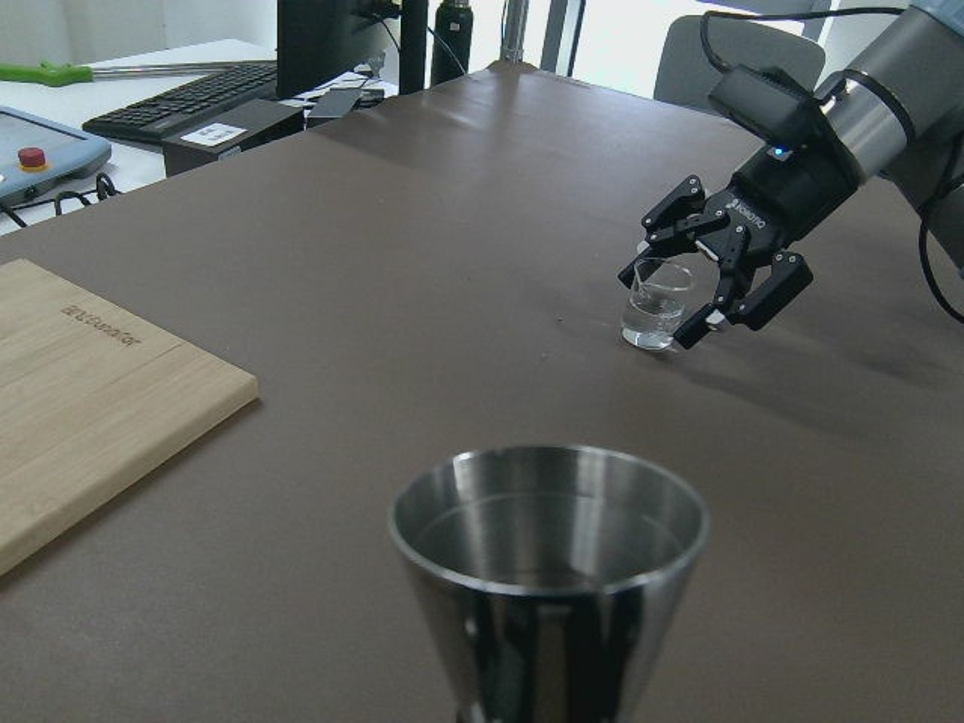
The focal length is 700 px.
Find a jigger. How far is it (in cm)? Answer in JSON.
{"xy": [550, 556], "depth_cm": 22.7}
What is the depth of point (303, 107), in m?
1.15
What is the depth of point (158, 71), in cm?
132.4
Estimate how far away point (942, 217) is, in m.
0.57
